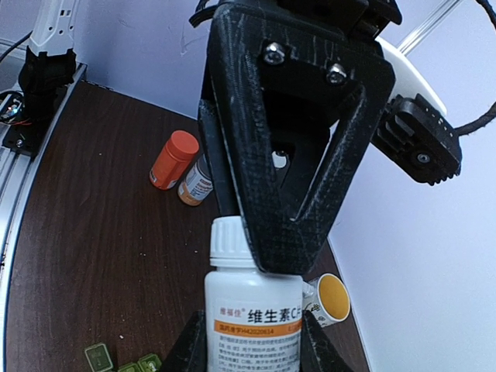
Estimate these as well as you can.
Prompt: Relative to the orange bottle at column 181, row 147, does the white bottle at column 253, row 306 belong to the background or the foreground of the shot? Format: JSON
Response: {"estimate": "the foreground"}

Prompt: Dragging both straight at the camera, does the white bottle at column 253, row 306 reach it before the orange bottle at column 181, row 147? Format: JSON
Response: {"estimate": "yes"}

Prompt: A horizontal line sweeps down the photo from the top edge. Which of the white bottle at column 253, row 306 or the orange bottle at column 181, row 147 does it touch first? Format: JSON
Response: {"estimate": "the orange bottle"}

